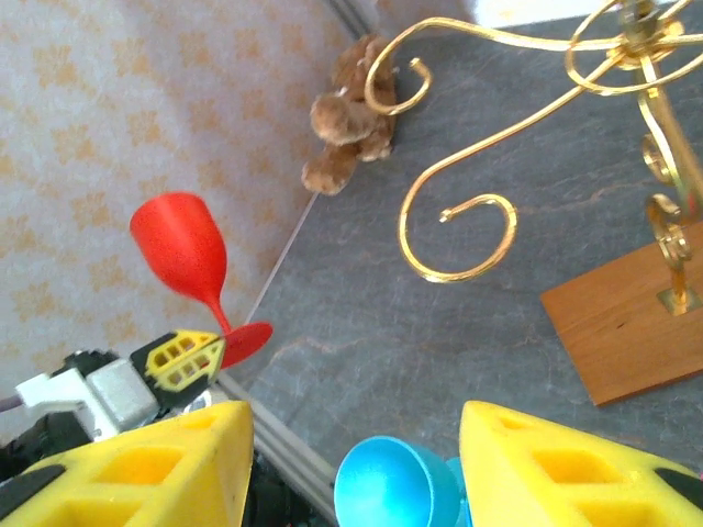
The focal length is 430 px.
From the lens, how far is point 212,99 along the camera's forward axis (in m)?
0.685

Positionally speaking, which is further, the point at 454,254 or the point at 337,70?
the point at 337,70

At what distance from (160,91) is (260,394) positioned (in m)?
0.478

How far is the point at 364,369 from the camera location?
56.8cm

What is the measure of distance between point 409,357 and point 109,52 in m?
0.567

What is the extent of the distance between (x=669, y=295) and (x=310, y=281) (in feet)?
1.560

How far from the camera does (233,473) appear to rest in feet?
0.265

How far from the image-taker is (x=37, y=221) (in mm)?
563

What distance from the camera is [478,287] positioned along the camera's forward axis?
1.712 ft

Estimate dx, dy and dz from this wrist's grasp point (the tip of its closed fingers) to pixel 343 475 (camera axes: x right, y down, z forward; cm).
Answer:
(-1.1, 13.9, 25.0)

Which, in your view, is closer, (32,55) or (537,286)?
(537,286)

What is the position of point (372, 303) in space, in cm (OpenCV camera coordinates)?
(2.4, 6.1, 60.5)

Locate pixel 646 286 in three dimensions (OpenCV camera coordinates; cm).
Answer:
(27.3, 2.5, 40.0)

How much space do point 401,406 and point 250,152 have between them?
0.498m

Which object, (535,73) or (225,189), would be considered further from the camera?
(225,189)

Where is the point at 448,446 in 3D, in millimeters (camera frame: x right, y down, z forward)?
(101, 202, 464)

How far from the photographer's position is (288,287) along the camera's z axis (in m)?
0.723

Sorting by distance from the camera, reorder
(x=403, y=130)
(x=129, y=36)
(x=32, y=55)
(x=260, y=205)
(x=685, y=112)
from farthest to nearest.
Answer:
(x=260, y=205), (x=403, y=130), (x=129, y=36), (x=32, y=55), (x=685, y=112)

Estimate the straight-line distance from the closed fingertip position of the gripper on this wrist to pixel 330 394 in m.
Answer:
0.513

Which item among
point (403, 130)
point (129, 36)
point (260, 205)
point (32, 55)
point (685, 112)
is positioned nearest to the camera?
point (685, 112)

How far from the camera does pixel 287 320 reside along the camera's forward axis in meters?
0.692

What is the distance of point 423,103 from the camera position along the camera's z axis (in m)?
0.720

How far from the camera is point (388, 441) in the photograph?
0.336 meters

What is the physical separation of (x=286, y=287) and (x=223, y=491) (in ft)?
2.159

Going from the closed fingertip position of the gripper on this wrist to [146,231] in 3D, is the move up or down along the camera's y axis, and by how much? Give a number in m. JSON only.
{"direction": "up", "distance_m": 0.063}

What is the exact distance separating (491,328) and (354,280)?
224 millimetres

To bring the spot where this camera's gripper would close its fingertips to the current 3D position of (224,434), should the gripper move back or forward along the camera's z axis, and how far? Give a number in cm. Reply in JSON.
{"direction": "back", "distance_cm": 1.8}
